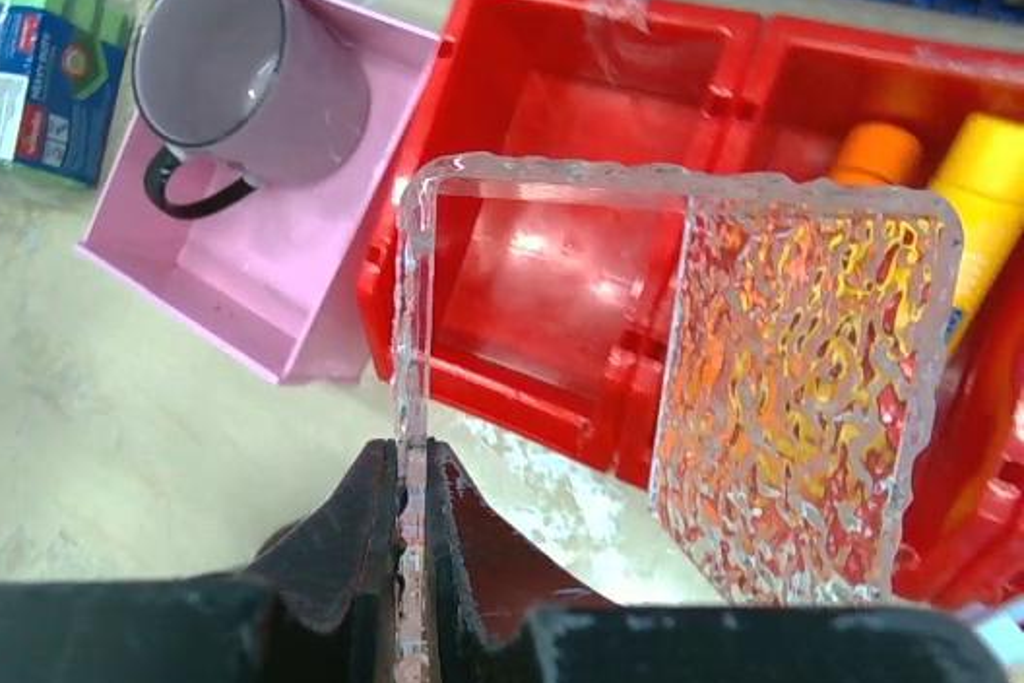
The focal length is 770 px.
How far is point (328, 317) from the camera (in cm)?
35.2
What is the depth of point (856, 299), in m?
0.136
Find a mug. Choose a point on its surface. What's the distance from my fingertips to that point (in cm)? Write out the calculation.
Where the fingertips would meet: pixel (411, 457), depth ≈ 14.9 cm
Mug: pixel (245, 82), depth ≈ 42.4 cm
Forward = object depth - fingertip depth = 42.4 - 14.9 = 27.5 cm
Right of the fingertips ≈ -9.5 cm
Down from the fingertips ≈ -17.5 cm
Distance = sqrt(forward^2 + right^2 + down^2) = sqrt(27.5^2 + (-9.5)^2 + (-17.5)^2) = 34.0 cm
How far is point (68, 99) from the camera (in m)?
0.461
